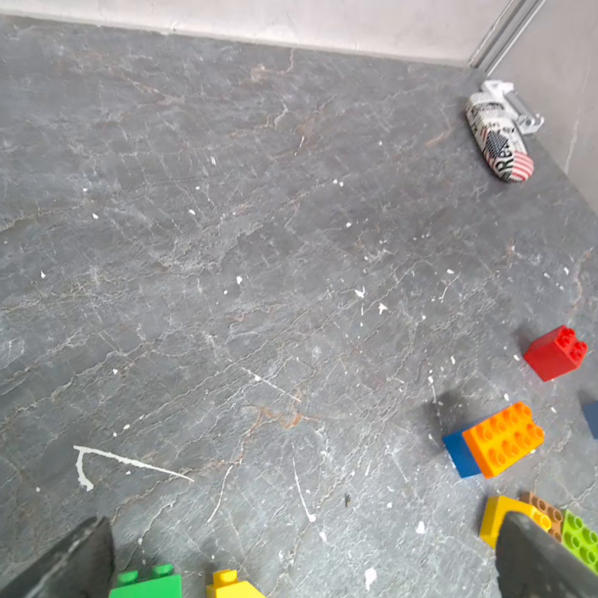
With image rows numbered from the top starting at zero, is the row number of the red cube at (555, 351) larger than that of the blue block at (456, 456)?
No
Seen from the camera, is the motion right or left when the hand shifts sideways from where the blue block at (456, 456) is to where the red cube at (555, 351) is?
Right
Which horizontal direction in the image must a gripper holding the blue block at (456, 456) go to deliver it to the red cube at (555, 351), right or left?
Right
